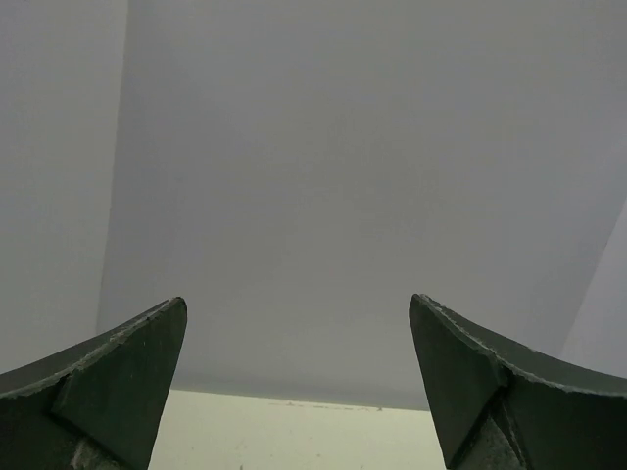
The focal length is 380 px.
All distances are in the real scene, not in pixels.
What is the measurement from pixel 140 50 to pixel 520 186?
2.791 feet

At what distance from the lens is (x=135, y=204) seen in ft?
2.558

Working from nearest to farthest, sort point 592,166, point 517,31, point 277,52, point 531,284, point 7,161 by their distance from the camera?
1. point 7,161
2. point 277,52
3. point 517,31
4. point 592,166
5. point 531,284

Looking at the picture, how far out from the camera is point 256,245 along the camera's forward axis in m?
0.839

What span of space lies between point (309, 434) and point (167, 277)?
18.27 inches

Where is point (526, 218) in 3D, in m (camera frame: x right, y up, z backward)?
(0.498, 0.047, -0.913)

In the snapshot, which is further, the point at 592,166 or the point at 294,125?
the point at 592,166

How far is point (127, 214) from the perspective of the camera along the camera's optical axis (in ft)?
2.571

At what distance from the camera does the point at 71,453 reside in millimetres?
78

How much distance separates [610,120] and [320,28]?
2.275 ft

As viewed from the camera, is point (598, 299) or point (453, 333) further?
point (598, 299)

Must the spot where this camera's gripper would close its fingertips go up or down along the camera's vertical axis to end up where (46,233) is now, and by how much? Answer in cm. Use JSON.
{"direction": "up", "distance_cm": 3.1}

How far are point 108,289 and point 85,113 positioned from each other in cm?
39.4

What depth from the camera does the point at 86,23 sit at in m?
0.551

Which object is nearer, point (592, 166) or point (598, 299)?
point (592, 166)

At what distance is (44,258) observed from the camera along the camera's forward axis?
54.7 centimetres

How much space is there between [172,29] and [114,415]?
770 mm

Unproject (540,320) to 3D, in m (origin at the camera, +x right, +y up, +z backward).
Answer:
(0.593, -0.222, -1.018)

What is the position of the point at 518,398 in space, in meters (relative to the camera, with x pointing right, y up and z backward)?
(0.037, -0.030, -0.071)

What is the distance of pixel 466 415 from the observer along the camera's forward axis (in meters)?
0.095

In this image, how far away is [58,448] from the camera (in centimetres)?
7.4

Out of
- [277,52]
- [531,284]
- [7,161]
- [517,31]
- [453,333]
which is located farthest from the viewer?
[531,284]

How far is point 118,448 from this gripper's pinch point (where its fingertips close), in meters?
0.074

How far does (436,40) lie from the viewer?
29.84 inches

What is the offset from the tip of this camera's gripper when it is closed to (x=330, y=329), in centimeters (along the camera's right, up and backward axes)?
(3.4, -19.8, -78.2)

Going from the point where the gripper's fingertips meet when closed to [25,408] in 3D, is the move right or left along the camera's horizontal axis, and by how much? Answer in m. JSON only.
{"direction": "left", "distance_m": 0.043}

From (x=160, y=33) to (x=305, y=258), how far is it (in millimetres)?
525
